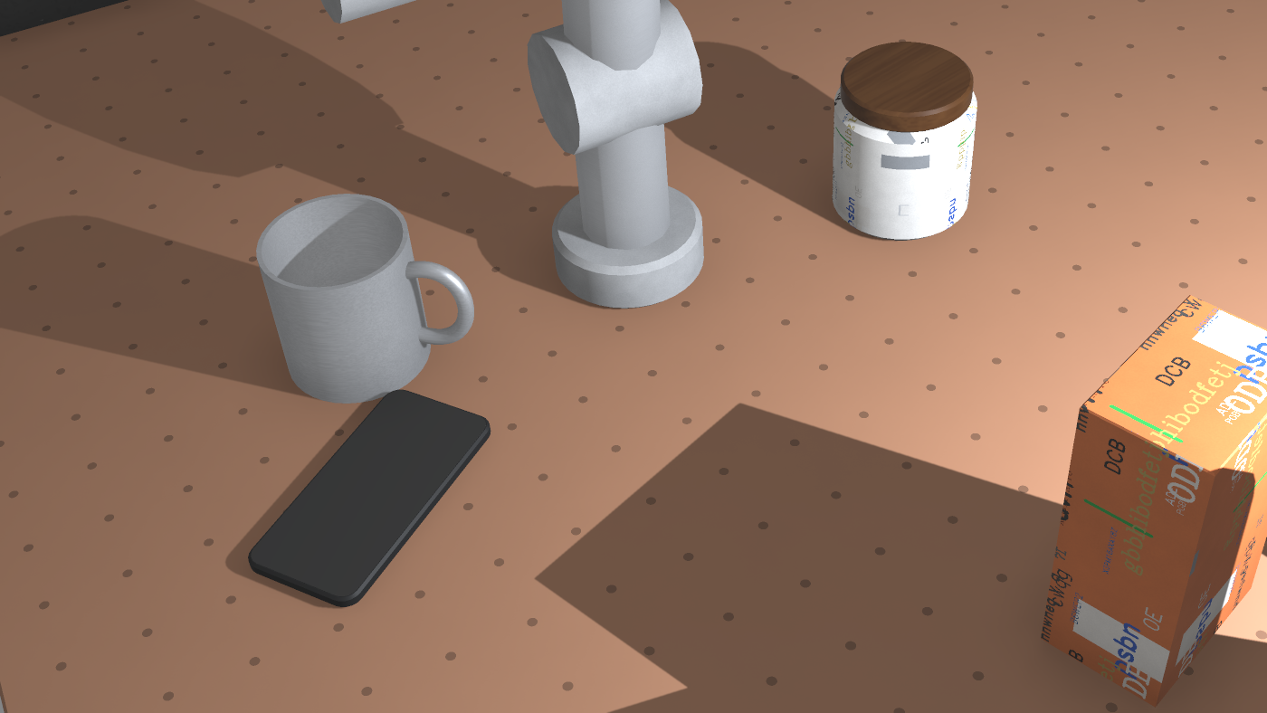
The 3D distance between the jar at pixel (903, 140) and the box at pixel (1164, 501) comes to 36 cm.
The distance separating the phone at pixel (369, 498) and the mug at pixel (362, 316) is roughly 11 cm.
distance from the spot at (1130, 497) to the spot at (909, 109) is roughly 35 cm
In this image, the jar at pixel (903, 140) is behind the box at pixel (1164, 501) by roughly 30 cm.
